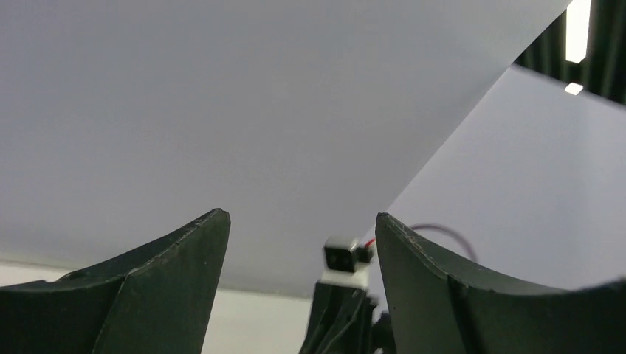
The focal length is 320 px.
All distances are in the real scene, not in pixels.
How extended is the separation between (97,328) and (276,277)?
2.861ft

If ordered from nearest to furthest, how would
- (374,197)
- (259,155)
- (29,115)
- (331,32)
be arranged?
(29,115) < (331,32) < (259,155) < (374,197)

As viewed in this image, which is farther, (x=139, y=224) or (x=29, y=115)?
(x=139, y=224)

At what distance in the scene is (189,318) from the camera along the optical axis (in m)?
0.10

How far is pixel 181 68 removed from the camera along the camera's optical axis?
1.594 ft

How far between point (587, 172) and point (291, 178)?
26.77 inches

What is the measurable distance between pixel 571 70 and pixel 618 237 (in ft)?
8.67

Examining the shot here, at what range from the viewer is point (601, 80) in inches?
97.14

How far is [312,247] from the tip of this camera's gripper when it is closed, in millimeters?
777

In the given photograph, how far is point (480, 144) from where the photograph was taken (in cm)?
89.2

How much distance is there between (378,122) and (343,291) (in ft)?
1.61

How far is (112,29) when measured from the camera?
41.9 centimetres

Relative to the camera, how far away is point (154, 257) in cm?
8.7

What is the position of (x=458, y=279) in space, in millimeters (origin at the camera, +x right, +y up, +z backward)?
(34, -22, -72)

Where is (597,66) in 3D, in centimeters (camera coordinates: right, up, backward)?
(226.2, 90.9, -249.5)

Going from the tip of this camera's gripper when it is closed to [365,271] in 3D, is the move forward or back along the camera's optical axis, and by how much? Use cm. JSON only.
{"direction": "forward", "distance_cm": 24.9}

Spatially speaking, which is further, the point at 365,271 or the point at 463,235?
the point at 463,235

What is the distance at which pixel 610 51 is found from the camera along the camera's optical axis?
2450mm

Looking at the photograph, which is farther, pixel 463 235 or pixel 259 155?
pixel 463 235

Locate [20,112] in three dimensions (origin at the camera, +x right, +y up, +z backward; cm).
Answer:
(-38.5, 9.1, -41.8)

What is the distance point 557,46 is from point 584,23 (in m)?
0.20

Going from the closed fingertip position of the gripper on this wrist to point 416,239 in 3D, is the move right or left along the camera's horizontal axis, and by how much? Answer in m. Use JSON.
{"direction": "right", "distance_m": 0.040}

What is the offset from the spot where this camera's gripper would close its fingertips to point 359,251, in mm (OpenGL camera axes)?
(65, -71, -251)

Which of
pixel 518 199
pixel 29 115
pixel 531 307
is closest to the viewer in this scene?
pixel 531 307

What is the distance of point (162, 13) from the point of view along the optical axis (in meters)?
0.43

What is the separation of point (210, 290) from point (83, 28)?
0.44 meters

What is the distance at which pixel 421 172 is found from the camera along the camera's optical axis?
97.4cm
